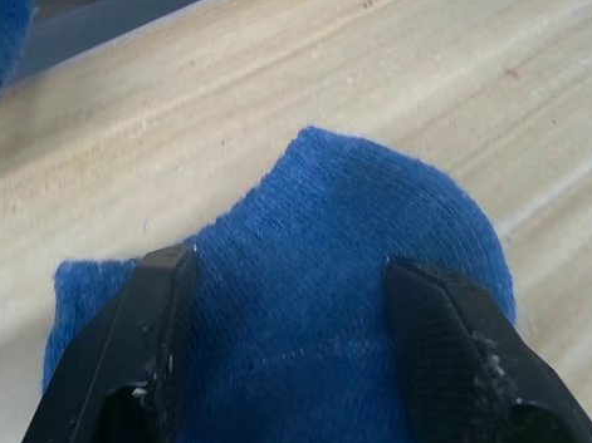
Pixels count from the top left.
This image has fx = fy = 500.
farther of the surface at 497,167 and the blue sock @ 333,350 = The surface at 497,167.
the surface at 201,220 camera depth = 124 mm.
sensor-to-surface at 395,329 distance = 95 mm.
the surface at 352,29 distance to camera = 165 mm.
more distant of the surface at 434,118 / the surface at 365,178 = The surface at 434,118.
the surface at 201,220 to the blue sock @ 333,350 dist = 48 mm.
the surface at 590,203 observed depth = 141 mm.
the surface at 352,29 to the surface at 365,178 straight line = 71 mm.
